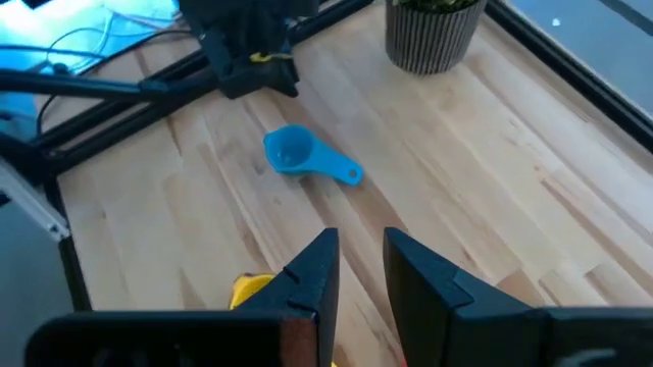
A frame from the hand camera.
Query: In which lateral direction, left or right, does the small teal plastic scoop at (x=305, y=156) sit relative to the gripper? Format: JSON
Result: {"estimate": "left"}
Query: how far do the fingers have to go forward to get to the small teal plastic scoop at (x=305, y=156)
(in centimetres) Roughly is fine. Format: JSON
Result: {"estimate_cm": 34}
